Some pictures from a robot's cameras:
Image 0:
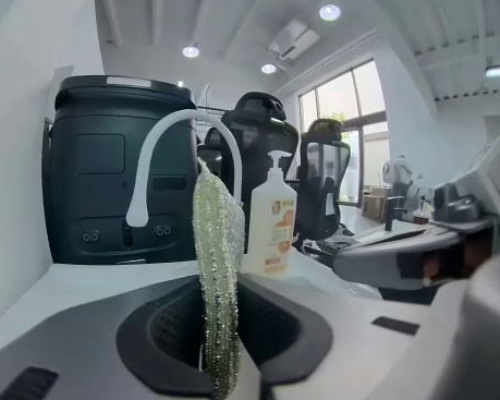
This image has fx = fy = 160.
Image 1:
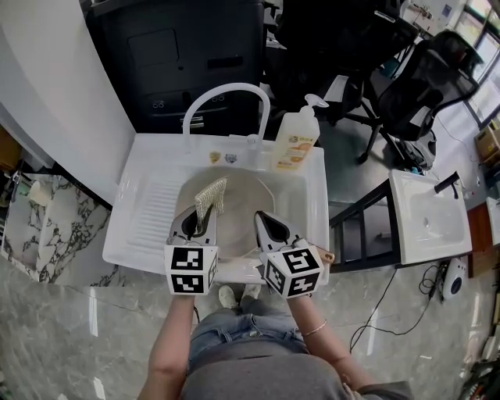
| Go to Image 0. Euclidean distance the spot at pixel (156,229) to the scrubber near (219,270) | 485 mm |
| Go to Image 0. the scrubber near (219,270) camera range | 81 mm |
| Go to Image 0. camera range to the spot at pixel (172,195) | 499 mm |
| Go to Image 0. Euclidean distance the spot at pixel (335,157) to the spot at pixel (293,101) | 6161 mm |
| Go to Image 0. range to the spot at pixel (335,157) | 1177 mm |
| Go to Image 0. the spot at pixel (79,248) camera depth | 324 mm |
